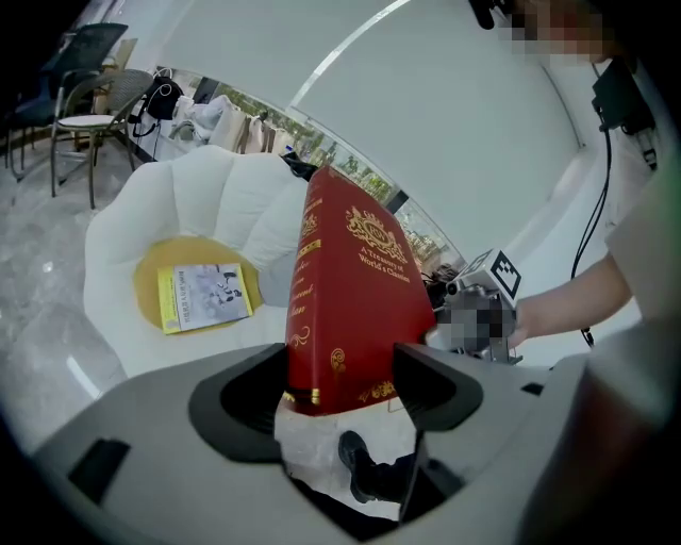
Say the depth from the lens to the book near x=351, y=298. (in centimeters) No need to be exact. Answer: 11 centimeters
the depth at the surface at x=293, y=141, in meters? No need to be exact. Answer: 1.01 meters
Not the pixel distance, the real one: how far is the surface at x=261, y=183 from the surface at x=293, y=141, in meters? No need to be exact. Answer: 0.85 meters
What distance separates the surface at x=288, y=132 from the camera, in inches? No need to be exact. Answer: 38 inches
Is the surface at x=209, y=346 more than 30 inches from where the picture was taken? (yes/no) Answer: no
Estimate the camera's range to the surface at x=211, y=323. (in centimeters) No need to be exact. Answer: 37 centimeters
